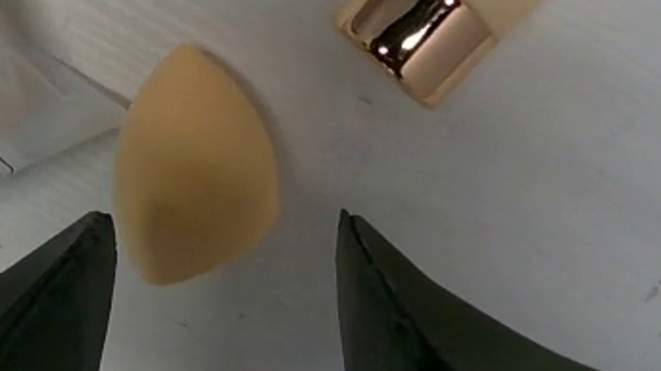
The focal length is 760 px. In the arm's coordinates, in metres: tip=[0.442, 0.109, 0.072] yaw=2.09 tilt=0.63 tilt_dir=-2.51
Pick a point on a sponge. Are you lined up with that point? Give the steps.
Sponge: pixel (198, 200)
Spot straight below the gripper: (238, 187)
Gap right in the image ≈ -0.008 m
Gap up in the image ≈ -0.002 m
Image right, in the arm's axes = (cos(yaw), sin(yaw)) = (cos(2.09), sin(2.09)) = (-0.496, 0.868)
Image up, in the arm's axes = (-sin(yaw), cos(yaw)) = (-0.868, -0.496)
Move = gap right × image right + gap up × image up = -0.008 × (-0.496, 0.868) + (-0.002) × (-0.868, -0.496) = (0.006, -0.006) m
Target = tip + move = (0.442, 0.109) + (0.006, -0.006) = (0.448, 0.103) m
Length of the move = √(0.006² + (-0.006)²) = 0.008 m
Lined up (within 0.02 m)? 0.008 < 0.02, so yes
